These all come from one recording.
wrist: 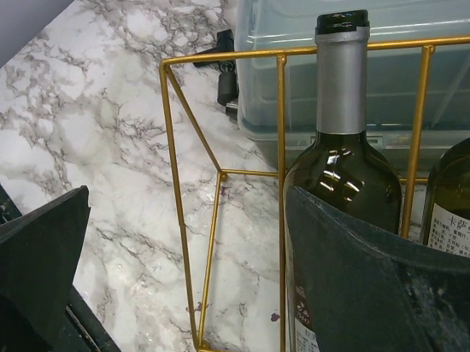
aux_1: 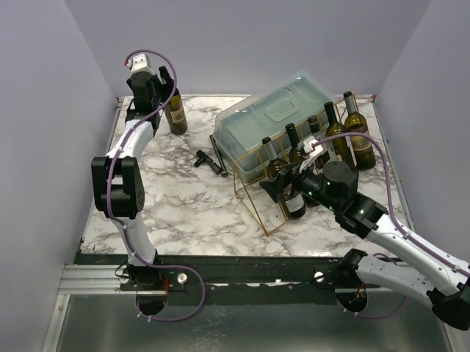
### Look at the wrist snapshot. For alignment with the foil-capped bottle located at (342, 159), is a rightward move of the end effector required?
yes

